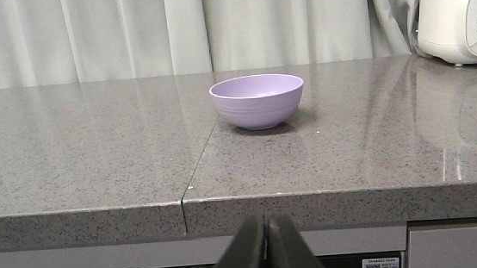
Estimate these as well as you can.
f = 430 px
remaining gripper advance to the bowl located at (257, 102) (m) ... 0.424
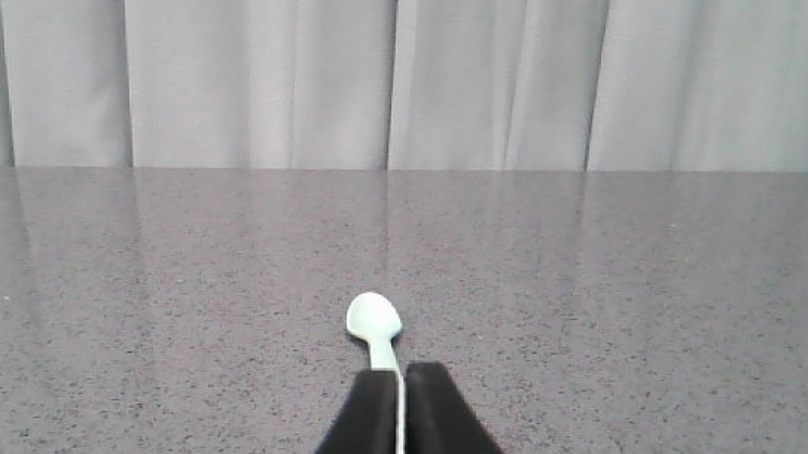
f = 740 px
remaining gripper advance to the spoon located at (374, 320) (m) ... 0.277
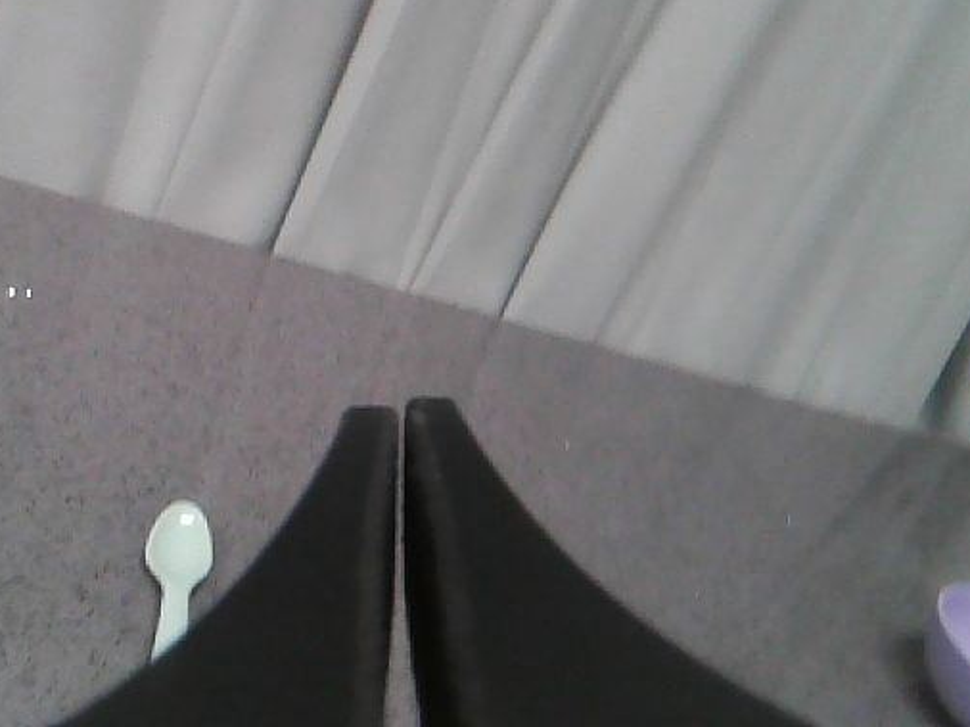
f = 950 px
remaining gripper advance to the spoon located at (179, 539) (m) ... 0.285
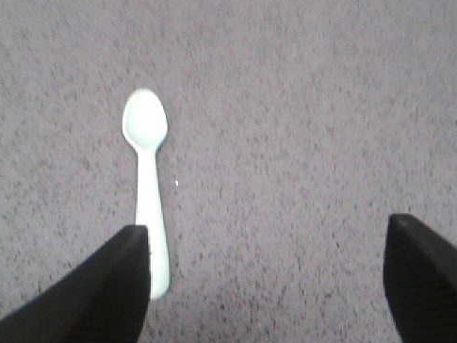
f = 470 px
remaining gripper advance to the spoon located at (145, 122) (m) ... 0.231
